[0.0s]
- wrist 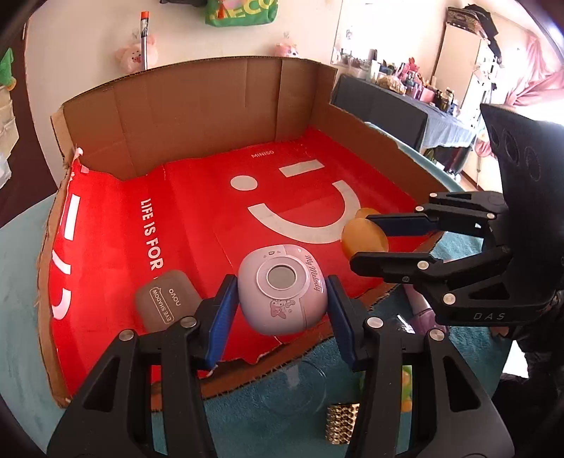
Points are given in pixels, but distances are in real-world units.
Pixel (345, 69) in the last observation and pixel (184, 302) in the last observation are 152.9 centimeters apart.
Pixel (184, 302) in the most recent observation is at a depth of 13.1 centimeters.
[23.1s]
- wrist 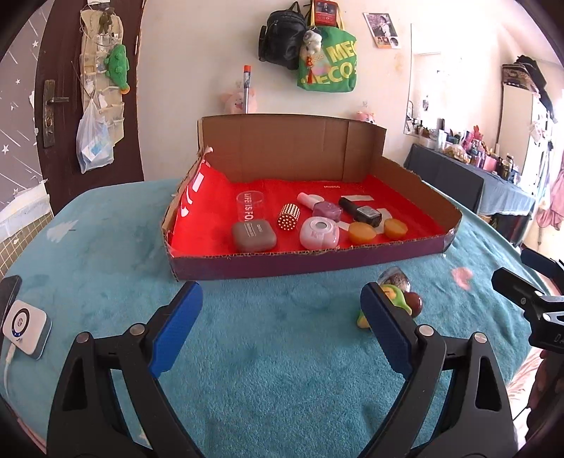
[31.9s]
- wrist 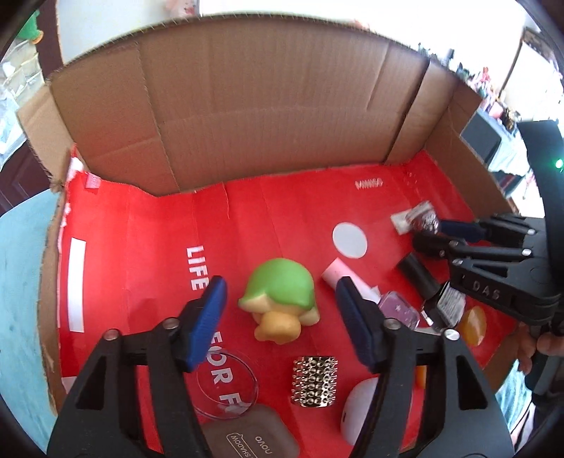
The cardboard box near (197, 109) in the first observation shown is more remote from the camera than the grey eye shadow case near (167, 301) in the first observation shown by 9.9 centimeters.
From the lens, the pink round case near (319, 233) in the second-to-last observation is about 24.0 centimeters away.
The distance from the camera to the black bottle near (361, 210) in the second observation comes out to 30.1 centimeters.
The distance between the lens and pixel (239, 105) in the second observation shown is 100.5 centimeters.
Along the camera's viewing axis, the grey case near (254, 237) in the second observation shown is 23.8 centimeters out.
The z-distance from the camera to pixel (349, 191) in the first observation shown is 26.4 centimeters.
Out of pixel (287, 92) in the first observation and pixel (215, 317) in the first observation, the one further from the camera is pixel (287, 92) in the first observation.
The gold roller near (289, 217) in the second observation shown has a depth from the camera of 27.1 centimeters.
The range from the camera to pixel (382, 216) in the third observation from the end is 15.4 centimeters.
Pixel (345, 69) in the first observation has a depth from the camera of 110.9 centimeters.
